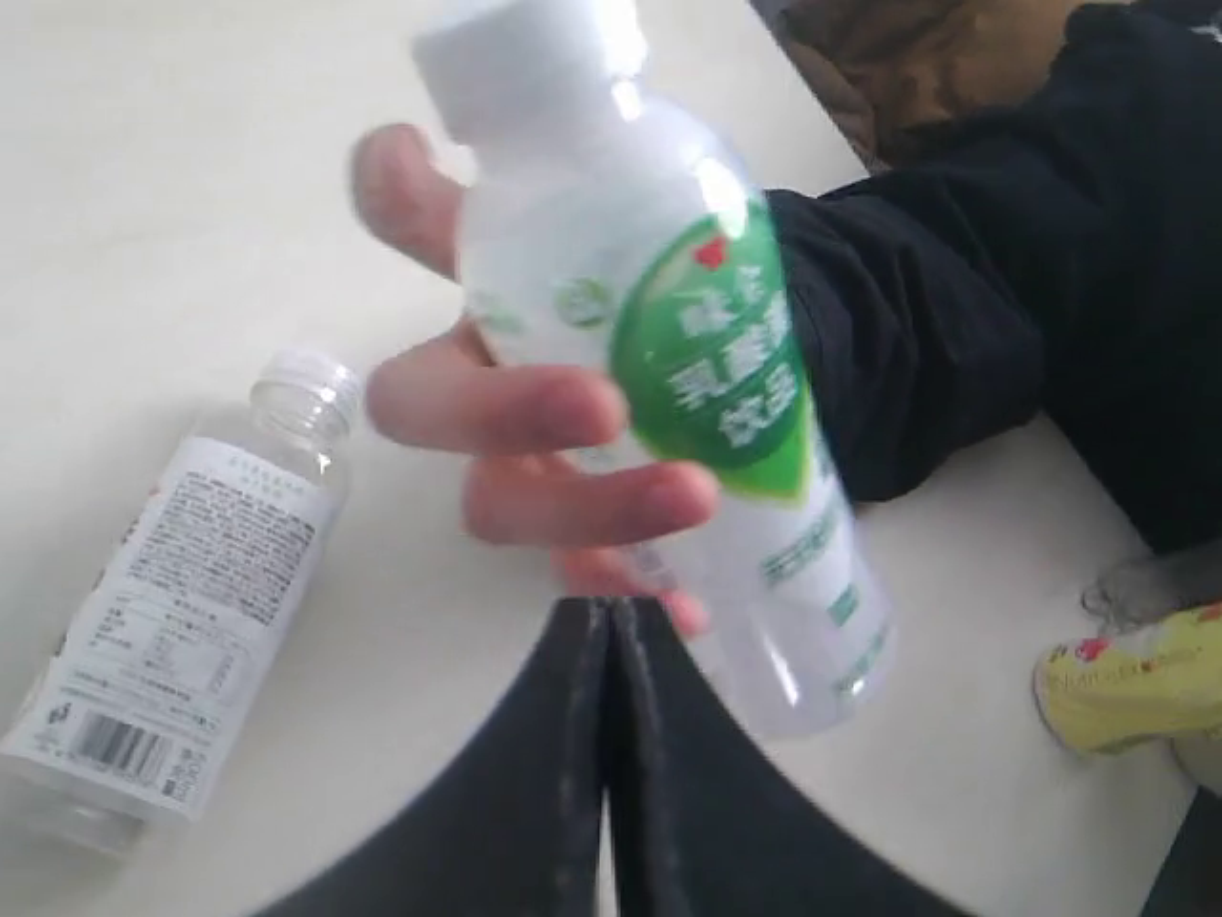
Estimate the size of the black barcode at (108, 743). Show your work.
True size ≈ 2.5 cm
Edge pixels: (78, 731), (161, 764)
Apparent size = √((161 - 78)² + (764 - 731)²) = 89 px
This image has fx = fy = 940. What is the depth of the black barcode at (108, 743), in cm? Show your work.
Depth = focal length · true size / apparent size = 940 · 2.5 / 89 = 26.4 cm
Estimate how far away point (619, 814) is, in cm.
9.7
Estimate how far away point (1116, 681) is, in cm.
49.7
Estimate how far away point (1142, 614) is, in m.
0.580
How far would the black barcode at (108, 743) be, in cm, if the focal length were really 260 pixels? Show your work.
Depth = focal length · true size / apparent size = 260 · 2.5 / 89 = 7.3 cm
